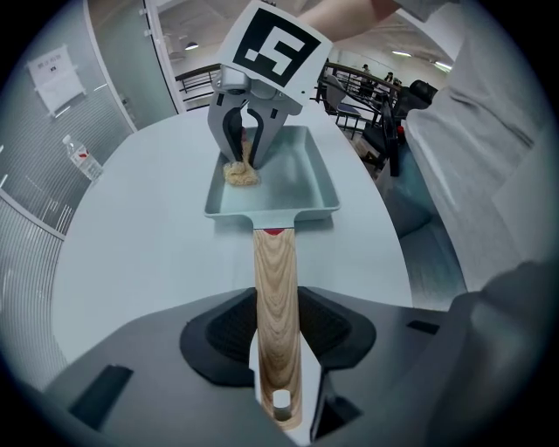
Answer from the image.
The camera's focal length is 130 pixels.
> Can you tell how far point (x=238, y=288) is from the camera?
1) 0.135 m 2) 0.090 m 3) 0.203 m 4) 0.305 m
1) 0.135 m
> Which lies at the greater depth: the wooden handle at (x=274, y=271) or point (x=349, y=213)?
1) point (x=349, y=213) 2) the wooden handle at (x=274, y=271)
1) point (x=349, y=213)
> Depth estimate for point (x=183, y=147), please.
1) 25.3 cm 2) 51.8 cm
1) 25.3 cm
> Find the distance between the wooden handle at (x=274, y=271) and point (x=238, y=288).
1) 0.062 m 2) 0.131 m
1) 0.062 m
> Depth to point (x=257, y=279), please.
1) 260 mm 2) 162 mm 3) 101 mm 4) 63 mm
3) 101 mm
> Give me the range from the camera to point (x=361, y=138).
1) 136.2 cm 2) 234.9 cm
1) 136.2 cm
